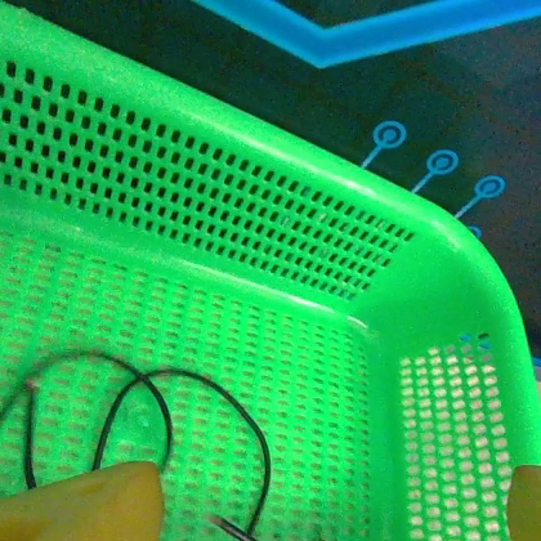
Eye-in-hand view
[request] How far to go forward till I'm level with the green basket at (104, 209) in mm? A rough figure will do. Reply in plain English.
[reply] 198 mm in the pointing direction.
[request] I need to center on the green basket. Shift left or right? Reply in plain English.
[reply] Looks like left.
